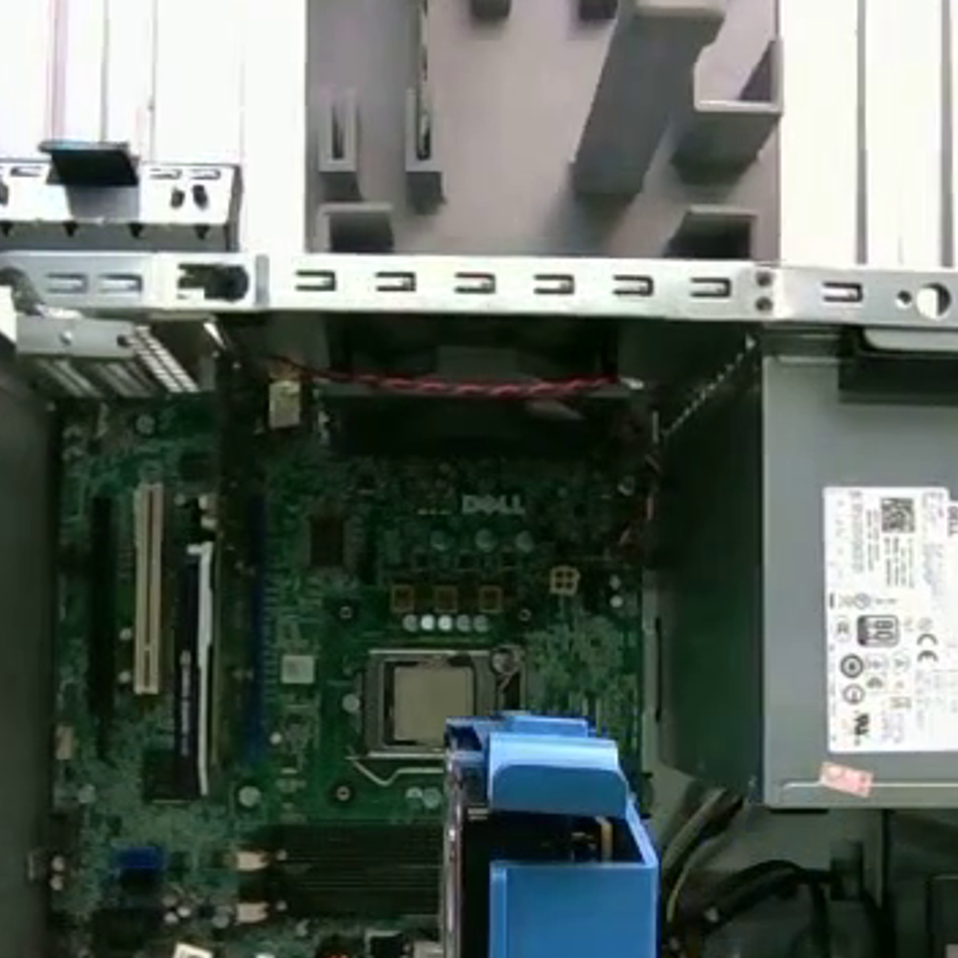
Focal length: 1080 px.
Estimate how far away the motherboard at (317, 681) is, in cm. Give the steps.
Actual size ≈ 24.2 cm
Opposite edges: (57, 675), (639, 689)
Apparent size = √((639 − 57)² + (689 − 675)²) = 582 px
Depth = focal length × actual size / apparent size = 1080 × 24.2 / 582 = 44.9 cm
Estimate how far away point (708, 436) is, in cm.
37.6
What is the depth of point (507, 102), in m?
0.47
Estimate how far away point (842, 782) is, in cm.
31.2
